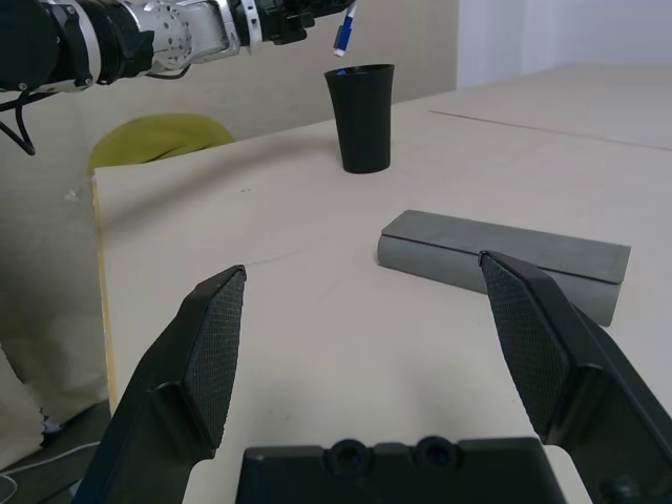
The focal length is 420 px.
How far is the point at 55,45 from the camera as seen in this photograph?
0.309m

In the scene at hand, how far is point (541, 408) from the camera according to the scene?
89 millimetres

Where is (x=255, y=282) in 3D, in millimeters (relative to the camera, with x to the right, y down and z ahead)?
(-58, 25, 321)

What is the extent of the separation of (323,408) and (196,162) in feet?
1.608

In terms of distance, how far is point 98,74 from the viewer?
34.0cm

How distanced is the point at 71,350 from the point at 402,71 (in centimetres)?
114.5

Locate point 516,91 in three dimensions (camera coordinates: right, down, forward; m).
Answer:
(0.357, -0.307, 0.790)

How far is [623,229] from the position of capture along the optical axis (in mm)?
325

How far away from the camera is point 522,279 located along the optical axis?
102 mm

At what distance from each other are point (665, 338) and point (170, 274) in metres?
0.336

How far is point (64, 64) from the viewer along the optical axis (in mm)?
323

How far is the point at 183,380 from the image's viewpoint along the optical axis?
80 millimetres

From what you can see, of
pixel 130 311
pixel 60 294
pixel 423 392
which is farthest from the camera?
pixel 60 294

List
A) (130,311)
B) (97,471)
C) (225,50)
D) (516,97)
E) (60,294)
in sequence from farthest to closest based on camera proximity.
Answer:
(60,294), (516,97), (225,50), (130,311), (97,471)

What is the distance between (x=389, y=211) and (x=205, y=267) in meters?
0.179

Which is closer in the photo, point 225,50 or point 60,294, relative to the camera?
point 225,50

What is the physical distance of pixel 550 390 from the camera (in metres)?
0.085

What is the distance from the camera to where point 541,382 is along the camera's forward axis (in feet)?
0.293

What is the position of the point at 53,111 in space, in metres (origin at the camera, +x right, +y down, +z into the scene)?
(-0.568, -0.284, 0.834)

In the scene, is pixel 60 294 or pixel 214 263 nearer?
pixel 214 263

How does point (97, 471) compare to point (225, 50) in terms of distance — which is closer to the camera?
point (97, 471)

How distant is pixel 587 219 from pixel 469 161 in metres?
0.176

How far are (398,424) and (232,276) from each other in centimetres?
12.6
